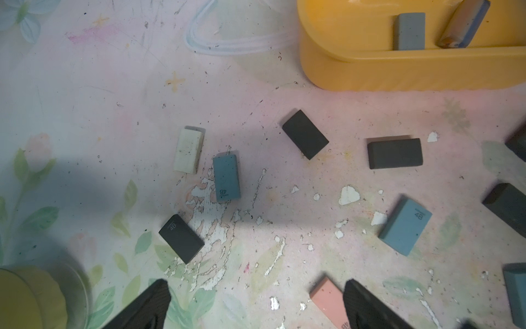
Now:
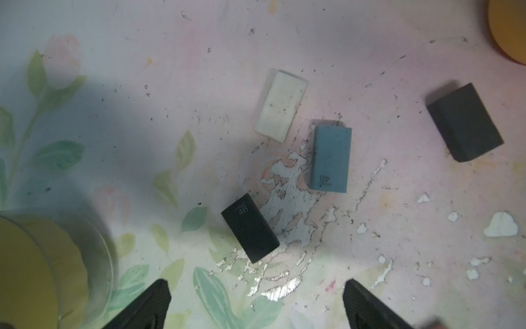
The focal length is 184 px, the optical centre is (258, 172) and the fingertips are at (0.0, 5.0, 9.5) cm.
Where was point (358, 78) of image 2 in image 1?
[236, 120]
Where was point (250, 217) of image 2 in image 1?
[179, 231]
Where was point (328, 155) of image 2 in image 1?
[222, 175]
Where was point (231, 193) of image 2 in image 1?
[166, 217]
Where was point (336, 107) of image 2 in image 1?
[226, 142]
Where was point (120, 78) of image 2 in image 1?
[80, 155]
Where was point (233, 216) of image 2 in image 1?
[167, 232]
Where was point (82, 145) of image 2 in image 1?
[57, 208]
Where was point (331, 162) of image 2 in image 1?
[225, 179]
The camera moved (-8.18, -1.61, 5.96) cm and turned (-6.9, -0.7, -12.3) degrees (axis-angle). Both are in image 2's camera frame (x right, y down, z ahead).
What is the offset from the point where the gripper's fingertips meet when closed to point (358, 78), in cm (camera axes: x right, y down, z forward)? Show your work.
Same point in image 1: (236, 120)
Lens distortion: small
With the camera's turn undone = (236, 120) rotated by (6.9, 0.7, 12.3) degrees = (252, 92)
Shift in x = 252 - 358 = -106 px
Pixels from centre = 252 - 258 = -6 px
Depth = (focal length * move right - pixels from centre * move ahead) / shift = (184 * (-8.18) - (-6) * 5.96) / (-106) = (-1505.12 - (-35.76)) / (-106) = -1469.36 / (-106) = 13.9 cm
Right of the camera: about 7.6 cm
Down from the camera: about -6.6 cm
Offset = (right, down, depth) - fingertips = (7.6, -6.6, 13.9) - (0.0, 5.0, 9.5) = (7.6, -11.6, 4.4) cm
Is that point where the fingertips would close? no
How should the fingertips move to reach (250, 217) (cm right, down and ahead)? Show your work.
Same point in image 1: (179, 231)
Lens distortion: small
With the camera's turn undone = (179, 231) rotated by (6.9, 0.7, 12.3) degrees = (175, 190)
Shift in x = 175 - 250 = -75 px
Pixels from centre = 175 - 258 = -83 px
Depth = (focal length * move right - pixels from centre * move ahead) / shift = (184 * (-8.18) - (-83) * 5.96) / (-75) = (-1505.12 - (-494.68)) / (-75) = -1010.44 / (-75) = 13.5 cm
Right of the camera: about -0.6 cm
Down from the camera: about 3.1 cm
Offset = (right, down, depth) - fingertips = (-0.6, 3.1, 13.5) - (0.0, 5.0, 9.5) = (-0.6, -1.9, 4.0) cm
Is that point where the fingertips would close? no
